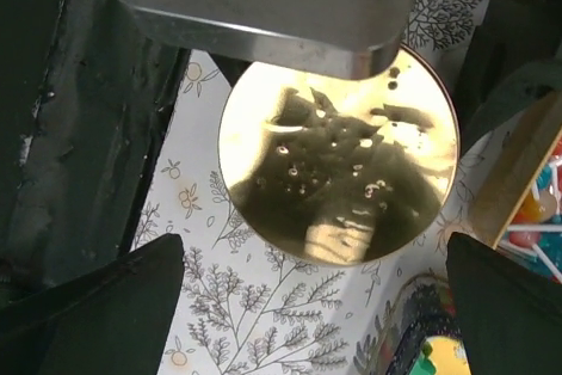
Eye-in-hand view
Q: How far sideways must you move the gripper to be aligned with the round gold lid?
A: Close to 8 mm right.
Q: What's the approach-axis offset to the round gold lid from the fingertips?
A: Approx. 25 mm.
